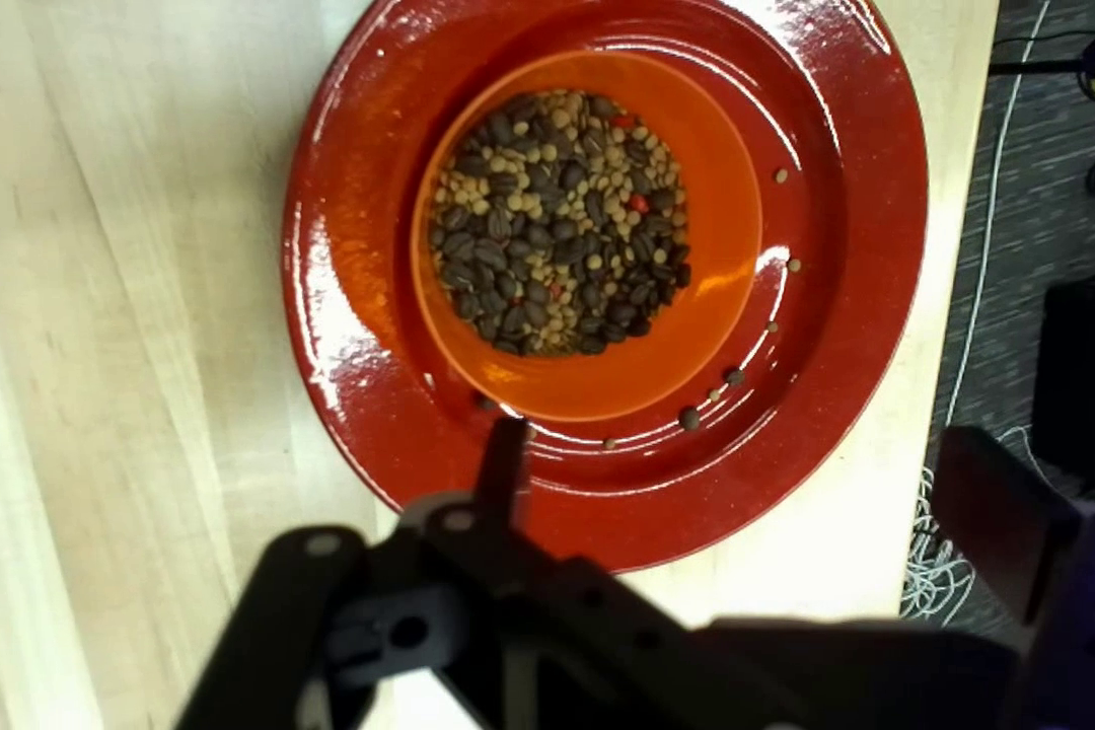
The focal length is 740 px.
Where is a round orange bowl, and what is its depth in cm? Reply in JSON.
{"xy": [561, 388], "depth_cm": 27.4}
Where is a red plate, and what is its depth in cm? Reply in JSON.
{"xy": [799, 67], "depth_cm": 27.0}
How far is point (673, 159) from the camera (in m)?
0.269
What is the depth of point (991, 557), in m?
0.139
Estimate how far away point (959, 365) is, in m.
1.795
